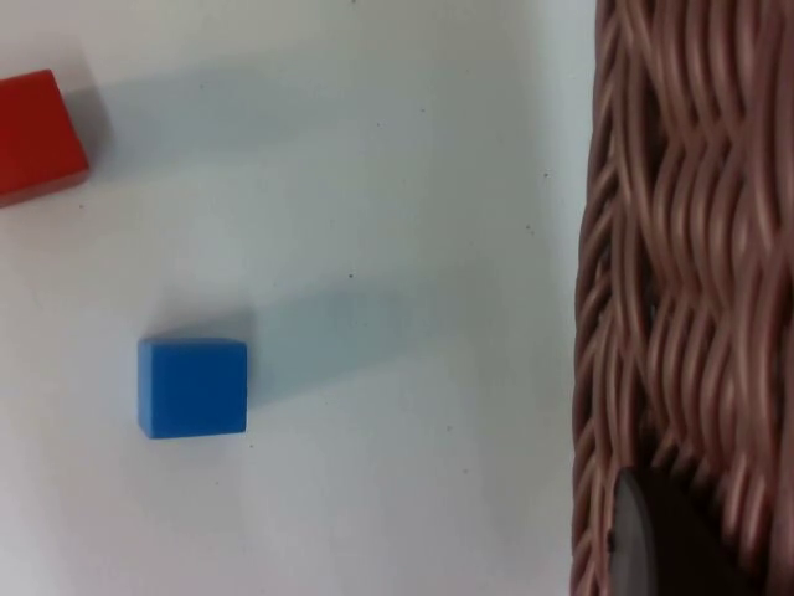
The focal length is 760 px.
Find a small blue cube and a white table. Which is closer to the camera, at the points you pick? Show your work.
Small blue cube: at (192, 389), depth ≈ 23.1 cm
White table: at (397, 186), depth ≈ 29.3 cm
Depths: 23.1 < 29.3
Closer to the camera: small blue cube
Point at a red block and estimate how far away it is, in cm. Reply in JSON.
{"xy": [37, 135], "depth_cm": 21.3}
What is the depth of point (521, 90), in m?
0.317
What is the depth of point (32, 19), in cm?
23.9
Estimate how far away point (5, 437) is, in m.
0.234
